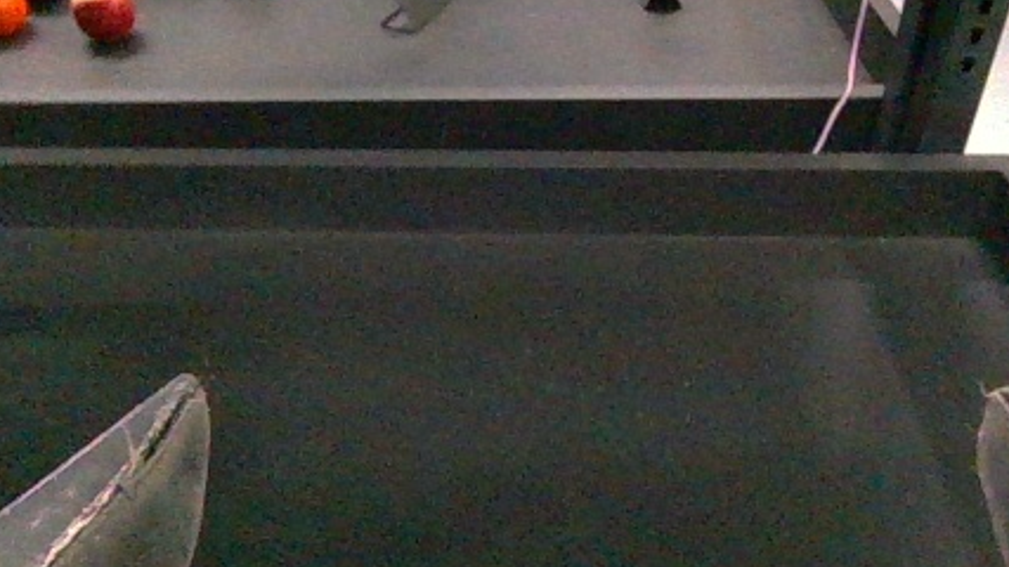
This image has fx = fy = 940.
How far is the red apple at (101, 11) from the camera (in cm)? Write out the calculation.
Actual size ≈ 6.6 cm
Edge pixels: (74, 11), (135, 11)
Size in pixels = 135 − 74 = 61 px
Distance from the camera = focal length × actual size / size in pixels = 940 × 6.6 / 61 = 101.7 cm
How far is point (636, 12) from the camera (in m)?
1.137
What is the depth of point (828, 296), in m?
0.708
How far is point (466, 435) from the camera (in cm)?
60.0
